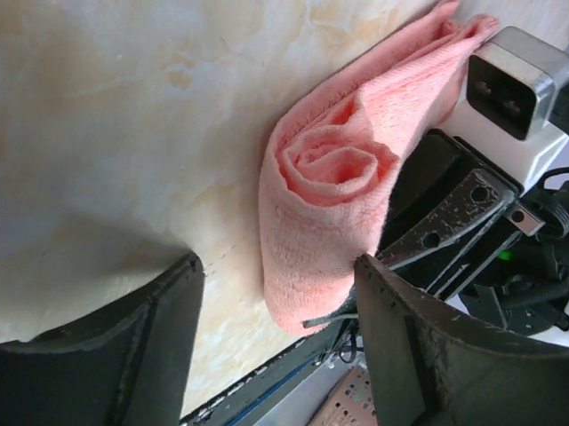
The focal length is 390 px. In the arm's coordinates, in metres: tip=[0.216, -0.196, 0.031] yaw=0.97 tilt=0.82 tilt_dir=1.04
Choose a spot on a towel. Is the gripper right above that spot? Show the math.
Towel: at (345, 137)
Going straight down, the gripper lands at: (235, 230)
Offset right in the picture ≈ 0.038 m
Offset up in the picture ≈ 0.038 m
Picture right, in the arm's axes = (cos(yaw), sin(yaw)) = (cos(0.97), sin(0.97)) = (0.565, 0.825)
Picture up, in the arm's axes = (-sin(yaw), cos(yaw)) = (-0.825, 0.565)
Move = offset right * picture right + offset up * picture up = 0.038 * (0.565, 0.825) + 0.038 * (-0.825, 0.565) = (-0.010, 0.053) m
New position = tip + move = (0.216, -0.196) + (-0.010, 0.053) = (0.206, -0.143) m
Distance to move = sqrt((-0.010)^2 + 0.053^2) = 0.054 m
Lined up (within 0.02 m)? 0.054 >= 0.02, so no
